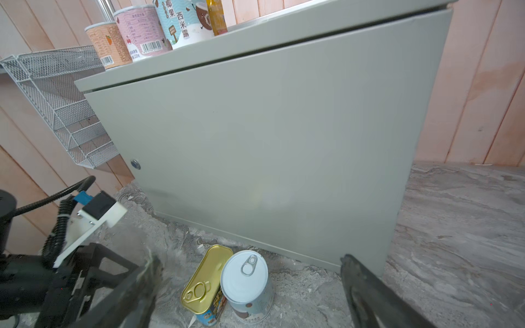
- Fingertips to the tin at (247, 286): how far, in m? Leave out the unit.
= 0.211
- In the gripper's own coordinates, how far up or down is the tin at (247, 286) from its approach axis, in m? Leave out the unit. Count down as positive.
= 0.186
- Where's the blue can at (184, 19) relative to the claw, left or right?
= left
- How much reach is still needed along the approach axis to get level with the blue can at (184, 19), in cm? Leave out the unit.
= 23.8
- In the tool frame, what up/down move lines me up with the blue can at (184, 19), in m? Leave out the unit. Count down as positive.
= -0.135
